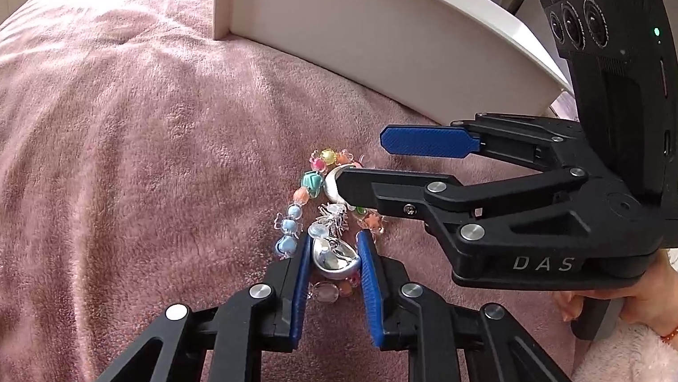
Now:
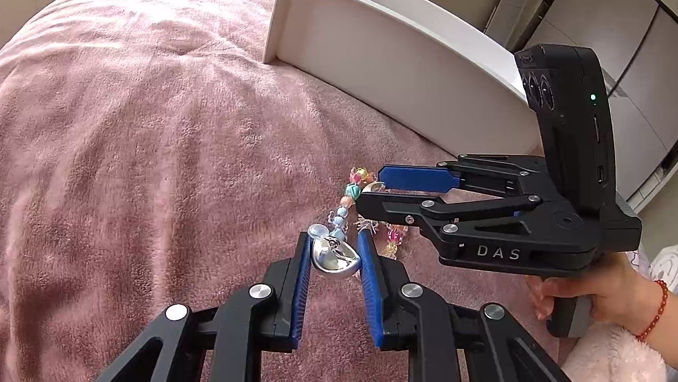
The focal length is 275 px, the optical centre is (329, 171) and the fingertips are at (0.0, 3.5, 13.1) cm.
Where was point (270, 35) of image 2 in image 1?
[216, 7]
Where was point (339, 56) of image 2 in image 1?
[298, 16]
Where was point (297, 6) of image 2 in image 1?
out of view
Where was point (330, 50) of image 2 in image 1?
[288, 11]
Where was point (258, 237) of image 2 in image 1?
[182, 254]
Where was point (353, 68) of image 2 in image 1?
[316, 29]
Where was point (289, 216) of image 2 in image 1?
[222, 223]
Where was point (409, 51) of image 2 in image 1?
[385, 7]
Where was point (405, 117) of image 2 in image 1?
[383, 85]
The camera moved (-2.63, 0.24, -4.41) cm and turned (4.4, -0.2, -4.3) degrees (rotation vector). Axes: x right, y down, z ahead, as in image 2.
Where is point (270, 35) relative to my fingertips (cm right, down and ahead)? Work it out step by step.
In image 1: (216, 7)
Lens distortion: too large to triangulate
Depth by eye ≈ 24.0 cm
Right of the camera ≈ -5.8 cm
Down from the camera ≈ -13.1 cm
From the fingertips = (right, down, depth) − fingertips = (-5.8, -13.1, 24.0) − (0.0, 3.5, 13.1) = (-5.8, -16.6, 10.9) cm
Between the fingers? no
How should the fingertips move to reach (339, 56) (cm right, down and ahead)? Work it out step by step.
In image 1: (298, 16)
Lens distortion: too large to triangulate
Depth by eye ≈ 24.3 cm
Right of the camera ≈ 0.9 cm
Down from the camera ≈ -10.8 cm
From the fingertips = (right, down, depth) − fingertips = (0.9, -10.8, 24.3) − (0.0, 3.5, 13.1) = (0.9, -14.3, 11.2) cm
Between the fingers? no
